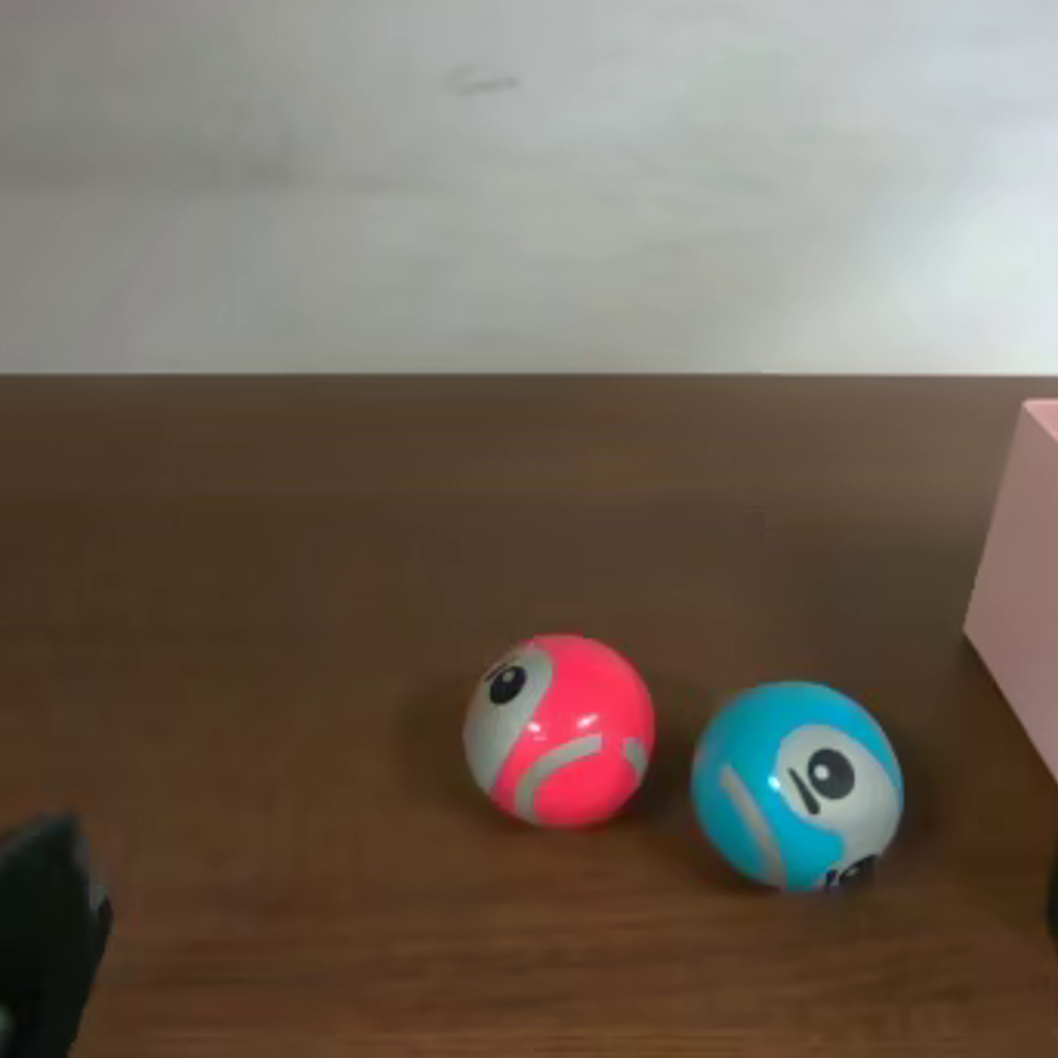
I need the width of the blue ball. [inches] 2.3 inches
